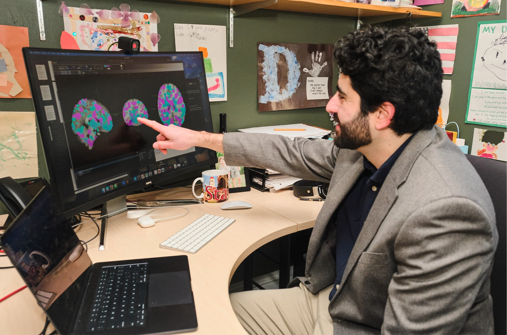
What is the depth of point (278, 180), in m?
1.691
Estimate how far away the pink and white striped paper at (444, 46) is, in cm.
201.6
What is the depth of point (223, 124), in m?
1.746
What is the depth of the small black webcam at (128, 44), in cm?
122.6
